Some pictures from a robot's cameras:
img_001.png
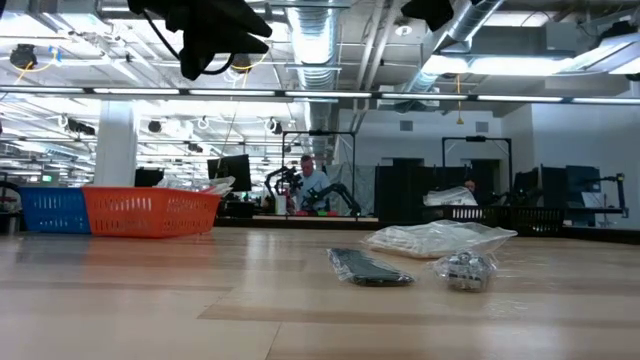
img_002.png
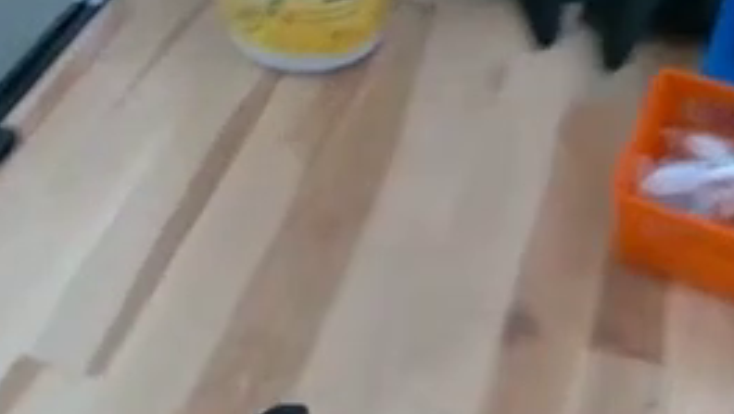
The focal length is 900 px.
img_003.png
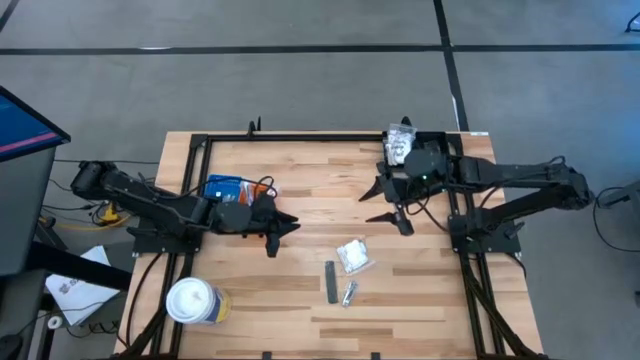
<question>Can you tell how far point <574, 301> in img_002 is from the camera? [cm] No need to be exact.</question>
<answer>approx. 46 cm</answer>
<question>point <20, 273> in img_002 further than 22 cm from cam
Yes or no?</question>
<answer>yes</answer>
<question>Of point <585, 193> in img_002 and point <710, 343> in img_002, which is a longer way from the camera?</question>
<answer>point <585, 193> in img_002</answer>
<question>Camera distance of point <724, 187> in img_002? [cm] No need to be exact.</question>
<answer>approx. 45 cm</answer>
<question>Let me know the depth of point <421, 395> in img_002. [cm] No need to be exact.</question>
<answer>approx. 42 cm</answer>
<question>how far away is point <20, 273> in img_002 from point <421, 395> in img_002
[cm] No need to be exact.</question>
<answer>approx. 22 cm</answer>
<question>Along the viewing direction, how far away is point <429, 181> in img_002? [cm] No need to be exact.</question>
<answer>approx. 52 cm</answer>
